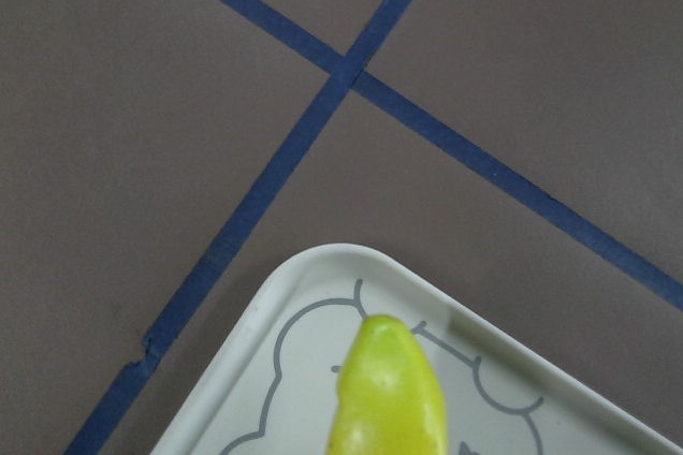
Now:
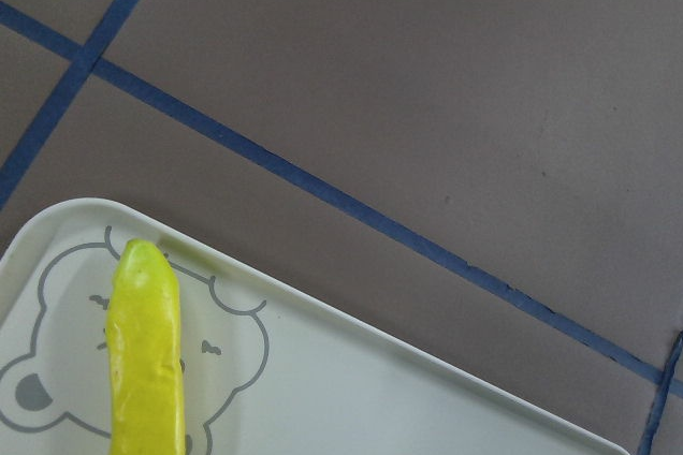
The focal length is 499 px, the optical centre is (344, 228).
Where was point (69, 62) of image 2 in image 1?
[328, 75]
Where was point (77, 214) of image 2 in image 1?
[328, 261]
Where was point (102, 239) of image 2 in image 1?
[351, 295]
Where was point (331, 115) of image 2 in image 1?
[633, 155]
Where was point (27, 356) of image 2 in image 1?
[255, 435]
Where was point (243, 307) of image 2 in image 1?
[513, 403]
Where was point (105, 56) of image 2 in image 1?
[368, 69]
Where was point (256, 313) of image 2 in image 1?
[529, 414]
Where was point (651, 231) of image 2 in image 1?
out of view
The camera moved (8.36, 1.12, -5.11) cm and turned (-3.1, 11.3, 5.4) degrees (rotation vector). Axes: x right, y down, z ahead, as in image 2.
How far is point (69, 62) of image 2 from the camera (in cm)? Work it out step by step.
Same point in image 1: (328, 75)
Lens distortion: small
Corrected for the turn = (328, 75) rotated by (3.1, -11.3, -5.4) degrees = (210, 47)
Disparity in x = 210 − 69 = 141 px
Pixels from centre = 210 − 344 = -134 px
Depth = (focal length × move right − pixels from centre × move ahead) / disparity = (499 × 8.36 − (-134) × (-5.11)) / 141 = (4171.64 − 684.74) / 141 = 3486.9 / 141 = 24.7 cm
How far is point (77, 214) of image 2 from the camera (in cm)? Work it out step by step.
Same point in image 1: (328, 261)
Lens distortion: small
Corrected for the turn = (328, 261) rotated by (3.1, -11.3, -5.4) degrees = (230, 241)
Disparity in x = 230 − 77 = 153 px
Pixels from centre = 230 − 344 = -114 px
Depth = (focal length × move right − pixels from centre × move ahead) / disparity = (499 × 8.36 − (-114) × (-5.11)) / 153 = (4171.64 − 582.54) / 153 = 3589.1 / 153 = 23.5 cm
